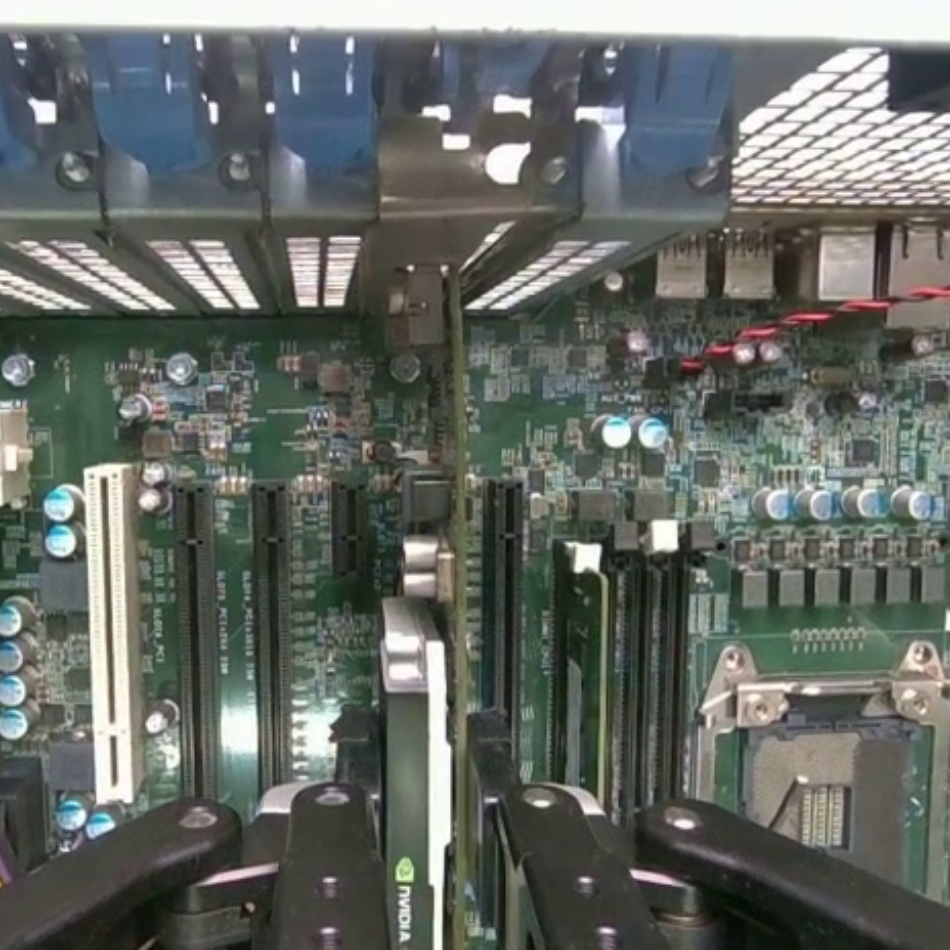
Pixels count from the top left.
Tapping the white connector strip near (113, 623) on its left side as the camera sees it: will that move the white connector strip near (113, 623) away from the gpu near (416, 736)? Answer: no
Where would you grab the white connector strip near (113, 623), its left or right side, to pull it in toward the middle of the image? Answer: right
